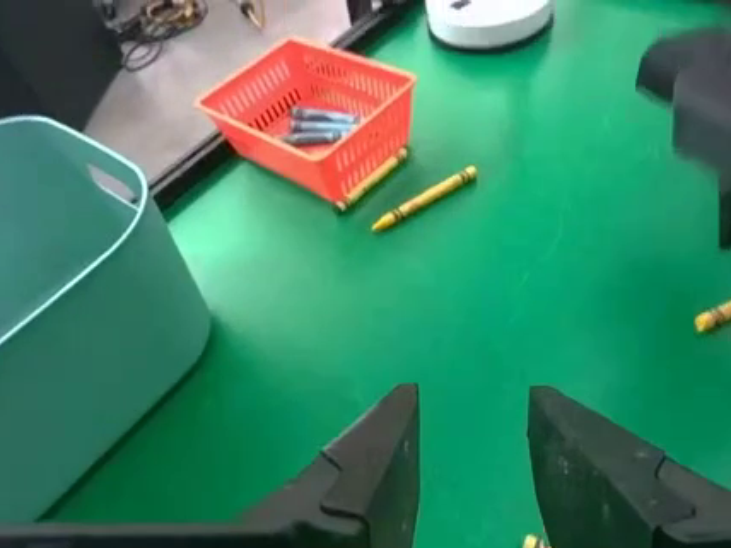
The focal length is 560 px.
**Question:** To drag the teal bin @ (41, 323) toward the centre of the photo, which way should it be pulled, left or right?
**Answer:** right

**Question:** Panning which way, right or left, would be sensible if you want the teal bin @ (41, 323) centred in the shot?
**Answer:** left

